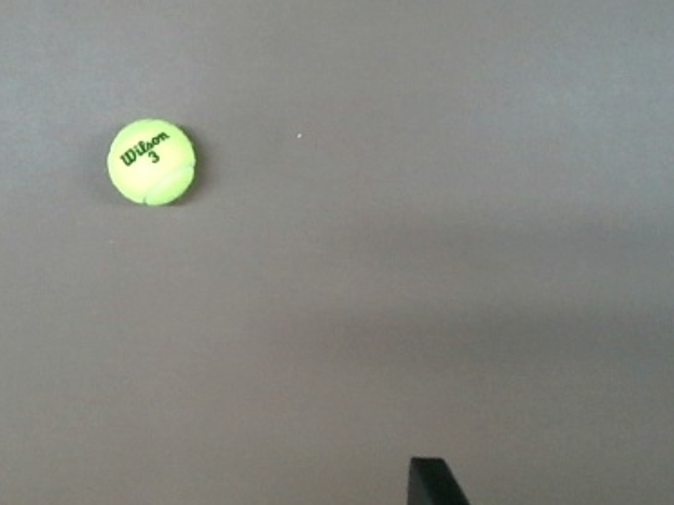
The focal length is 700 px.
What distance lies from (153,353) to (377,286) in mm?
202

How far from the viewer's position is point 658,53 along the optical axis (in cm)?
61.6

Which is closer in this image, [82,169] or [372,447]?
[82,169]

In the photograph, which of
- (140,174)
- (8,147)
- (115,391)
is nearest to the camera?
(140,174)

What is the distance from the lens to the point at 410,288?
24.26 inches

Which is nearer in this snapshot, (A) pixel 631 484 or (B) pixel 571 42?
(B) pixel 571 42

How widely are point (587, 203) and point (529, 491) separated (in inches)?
10.17

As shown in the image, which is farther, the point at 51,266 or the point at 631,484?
the point at 631,484

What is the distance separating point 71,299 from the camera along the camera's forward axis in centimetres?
58.3

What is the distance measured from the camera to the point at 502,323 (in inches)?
24.79

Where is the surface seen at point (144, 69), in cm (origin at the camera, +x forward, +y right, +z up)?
(56.6, -16.1, 15.3)

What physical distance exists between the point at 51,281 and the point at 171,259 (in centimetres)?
10.5

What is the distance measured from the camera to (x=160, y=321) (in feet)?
1.95

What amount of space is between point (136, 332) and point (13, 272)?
0.387ft

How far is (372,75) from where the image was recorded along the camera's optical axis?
590 mm

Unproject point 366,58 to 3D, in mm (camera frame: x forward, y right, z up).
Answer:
(587, 24, 161)

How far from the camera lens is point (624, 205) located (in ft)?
2.06

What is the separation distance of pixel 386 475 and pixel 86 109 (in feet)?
1.35

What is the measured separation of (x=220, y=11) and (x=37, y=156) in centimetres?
19.6

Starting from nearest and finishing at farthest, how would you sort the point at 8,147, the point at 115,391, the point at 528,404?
the point at 8,147
the point at 115,391
the point at 528,404

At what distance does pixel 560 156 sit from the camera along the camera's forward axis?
0.62 metres

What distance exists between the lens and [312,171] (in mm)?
594

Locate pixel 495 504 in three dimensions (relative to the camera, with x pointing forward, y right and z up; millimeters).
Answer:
(650, 138, -223)
